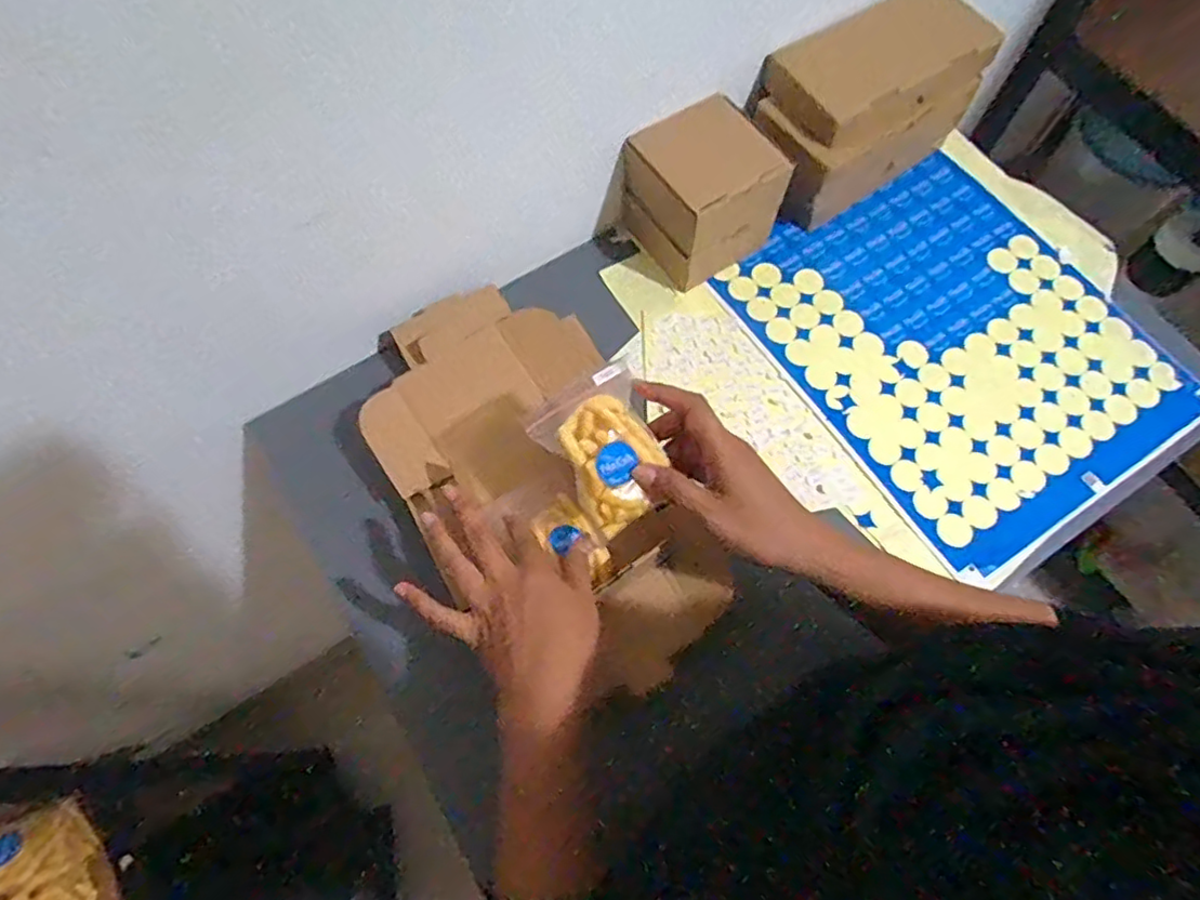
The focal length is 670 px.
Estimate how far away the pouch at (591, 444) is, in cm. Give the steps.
Opposite edges: (568, 387), (651, 508)
Physical size ≈ 10.1 cm
Size in pixels = √((651 − 568)² + (508 − 387)²) = 147 px
Depth = focal length × physical size ÷ size in pixels = 670 × 10.1 ÷ 147 = 46.0 cm
